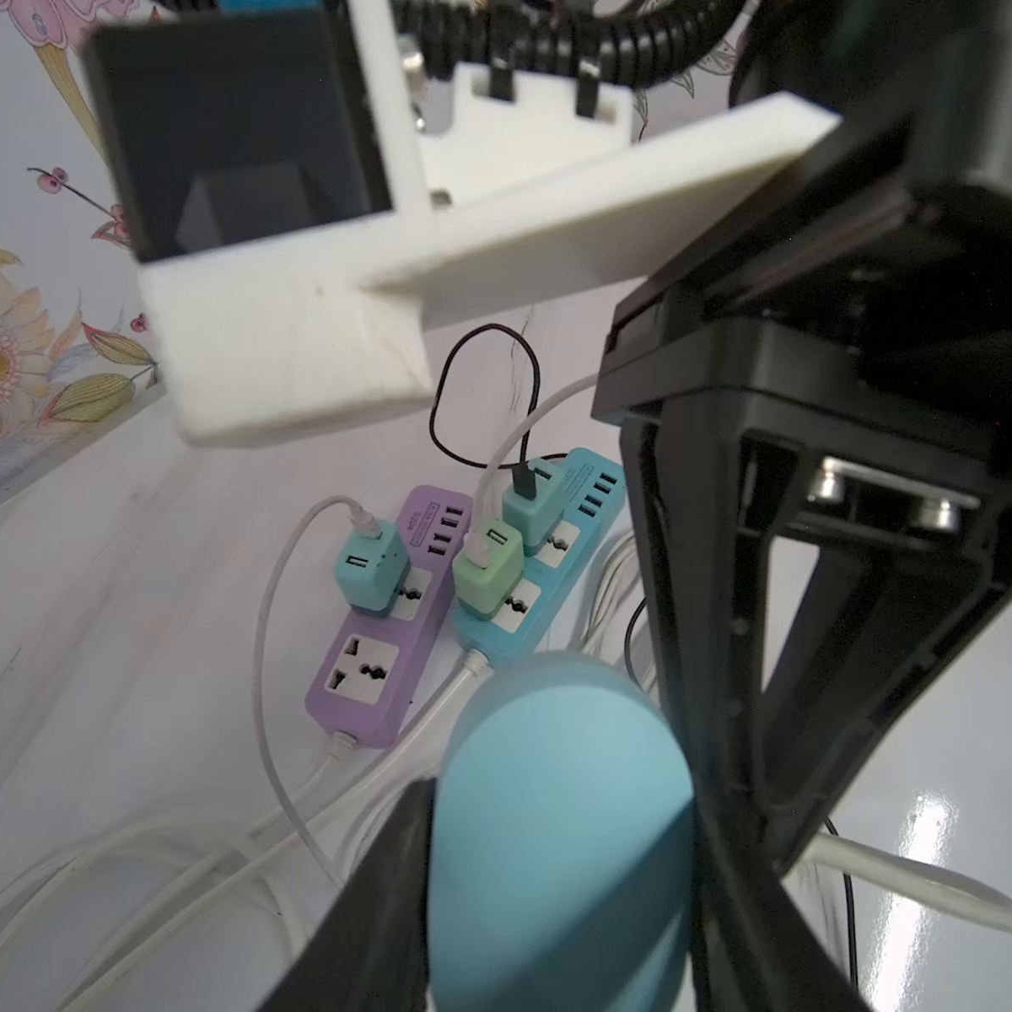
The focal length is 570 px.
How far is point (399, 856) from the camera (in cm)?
7.6
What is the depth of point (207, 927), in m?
0.285
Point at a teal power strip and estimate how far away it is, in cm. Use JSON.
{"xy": [504, 634], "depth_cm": 34.4}
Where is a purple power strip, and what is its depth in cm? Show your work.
Pixel: (358, 697)
Edges: (344, 731), (453, 491)
Apparent size = √((453 − 344)² + (731 − 491)²) = 264 px
Physical size ≈ 15.8 cm
Depth = focal length × physical size ÷ apparent size = 570 × 15.8 ÷ 264 = 34.1 cm
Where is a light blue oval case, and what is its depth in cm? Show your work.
Pixel: (561, 845)
Edges: (432, 832), (692, 832)
Apparent size = 692 − 432 = 260 px
Physical size ≈ 3.6 cm
Depth = focal length × physical size ÷ apparent size = 570 × 3.6 ÷ 260 = 7.9 cm
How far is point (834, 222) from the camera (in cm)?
6.6
